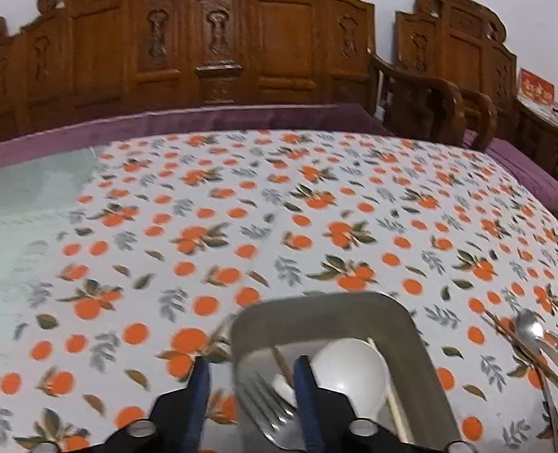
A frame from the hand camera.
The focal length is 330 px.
Input: Going by depth from the camera, is the spot at (455, 283) the nearer one relative to the steel fork at (266, 409)? Return a boolean.
Output: false
Input: Taking 0.37 m as the threshold, is the white plastic ladle-type spoon at (347, 366) beyond it from the camera? Return a boolean.
Output: false
Input: how far away is the spot at (452, 50) from the camera in this shot
Answer in m. Use a full sentence.
Output: As far as I can tell, the spot at (452, 50) is 1.170 m from the camera.
Input: Depth of the spot at (371, 71) from the viewer, in m? Use a full sentence.
Output: Measured from the camera, the spot at (371, 71) is 1.160 m away.
Input: So how far away from us is the spot at (170, 101) in this picture, in m? Use a full sentence.
Output: The spot at (170, 101) has a depth from the camera of 1.112 m.
Input: Please report the distance between the lens and the spot at (319, 212). Answer in m. Use a full sentence.
Output: From the viewpoint of this photo, the spot at (319, 212) is 0.395 m away.
Input: In terms of distance to the camera, which is greater: the spot at (268, 34) or the spot at (256, 309)? Use a full sentence.
Output: In terms of distance to the camera, between the spot at (268, 34) and the spot at (256, 309) the larger belongs to the spot at (268, 34).
